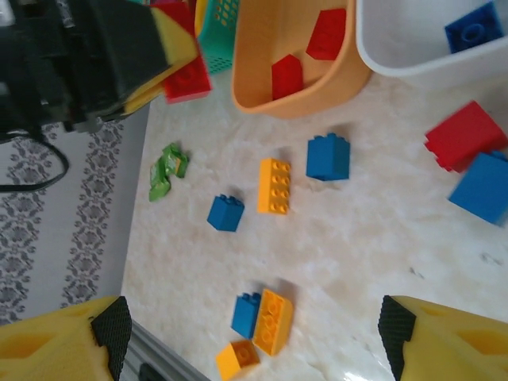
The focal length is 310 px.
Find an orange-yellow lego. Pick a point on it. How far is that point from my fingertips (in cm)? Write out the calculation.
Where the fingertips would meet: at (256, 311), depth ~ 9.3 cm
Orange-yellow lego: at (239, 356), depth ~ 35.7 cm
Forward = object depth - fingertip depth = 35.7 - 9.3 = 26.4 cm
Right of the fingertips ~ -1.8 cm
Down from the fingertips ~ 15.2 cm
Distance = sqrt(forward**2 + right**2 + down**2) = sqrt(26.4**2 + (-1.8)**2 + 15.2**2) = 30.5 cm
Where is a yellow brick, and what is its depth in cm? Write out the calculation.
Position in the image: (274, 171)
Opposite edges: (272, 212), (276, 159)
Apparent span = sqrt((276 - 272)**2 + (212 - 159)**2) = 53 px
Real span ~ 6.1 cm
Distance = focal length * real span / apparent span = 310 * 6.1 / 53 = 35.7 cm
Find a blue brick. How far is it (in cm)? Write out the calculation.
Position in the image: (329, 152)
Opposite edges: (307, 156), (349, 156)
Apparent span = 349 - 307 = 42 px
Real span ~ 4.2 cm
Distance = focal length * real span / apparent span = 310 * 4.2 / 42 = 31.0 cm
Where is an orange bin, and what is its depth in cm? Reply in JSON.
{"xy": [274, 28], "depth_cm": 42.3}
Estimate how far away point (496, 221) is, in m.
0.20
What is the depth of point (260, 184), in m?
0.37
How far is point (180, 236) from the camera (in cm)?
54.4
